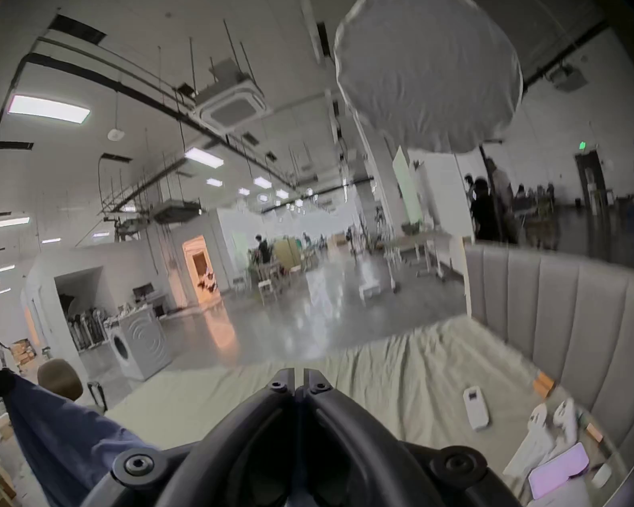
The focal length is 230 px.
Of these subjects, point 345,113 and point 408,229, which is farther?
point 345,113

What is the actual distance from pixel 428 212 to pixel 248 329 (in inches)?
139.31

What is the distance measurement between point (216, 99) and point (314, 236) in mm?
5807

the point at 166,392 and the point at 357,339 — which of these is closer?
the point at 166,392

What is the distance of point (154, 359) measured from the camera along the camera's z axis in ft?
7.204

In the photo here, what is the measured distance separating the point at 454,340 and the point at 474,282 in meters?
0.276

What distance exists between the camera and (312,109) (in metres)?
6.361

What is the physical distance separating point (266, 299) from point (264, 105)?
4059 mm

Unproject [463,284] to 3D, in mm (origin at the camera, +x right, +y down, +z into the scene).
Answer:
(1927, 362, 2589)

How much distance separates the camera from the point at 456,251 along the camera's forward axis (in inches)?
111.62

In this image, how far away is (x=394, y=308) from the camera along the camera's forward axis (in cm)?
262.3

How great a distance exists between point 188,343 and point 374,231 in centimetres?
637.8

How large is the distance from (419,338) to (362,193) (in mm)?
7185

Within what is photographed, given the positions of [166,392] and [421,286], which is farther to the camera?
[421,286]

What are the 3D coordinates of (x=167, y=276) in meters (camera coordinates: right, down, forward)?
(-5.214, 0.712, 6.769)

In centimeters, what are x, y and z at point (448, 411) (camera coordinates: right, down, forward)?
(39.1, 43.8, 47.4)

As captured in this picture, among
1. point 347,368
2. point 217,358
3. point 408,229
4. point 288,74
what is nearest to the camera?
point 347,368

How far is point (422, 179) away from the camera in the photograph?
11.806 ft

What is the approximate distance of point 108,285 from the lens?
5035 mm

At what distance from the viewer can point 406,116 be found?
91.5cm

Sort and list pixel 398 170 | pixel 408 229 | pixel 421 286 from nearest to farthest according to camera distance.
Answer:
pixel 421 286, pixel 408 229, pixel 398 170

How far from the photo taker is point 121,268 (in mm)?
5676

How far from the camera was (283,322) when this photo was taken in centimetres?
326.7
